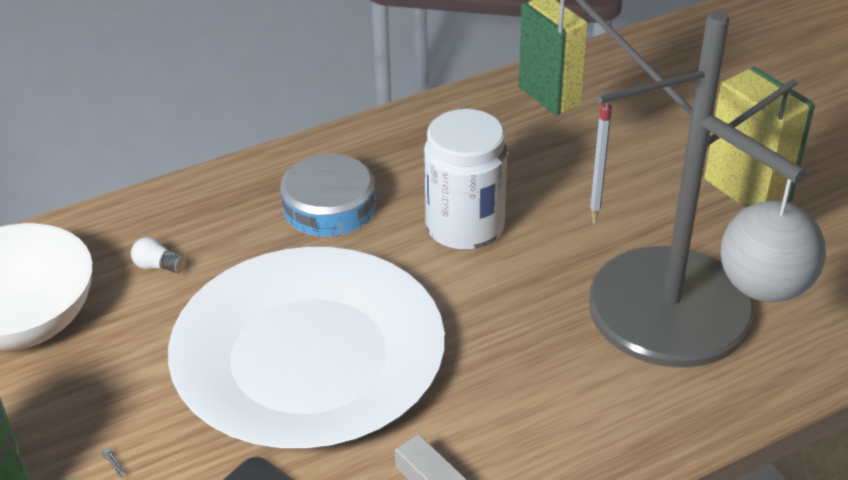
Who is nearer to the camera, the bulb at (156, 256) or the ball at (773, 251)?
ball
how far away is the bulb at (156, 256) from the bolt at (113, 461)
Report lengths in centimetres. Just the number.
20.9
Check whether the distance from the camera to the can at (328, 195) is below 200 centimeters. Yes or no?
Yes
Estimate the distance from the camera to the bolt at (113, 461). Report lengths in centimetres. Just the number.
93.1
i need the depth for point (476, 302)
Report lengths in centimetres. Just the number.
106.0
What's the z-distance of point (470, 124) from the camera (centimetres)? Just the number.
106.4
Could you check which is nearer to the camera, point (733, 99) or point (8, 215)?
point (733, 99)
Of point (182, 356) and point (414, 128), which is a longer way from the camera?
point (414, 128)
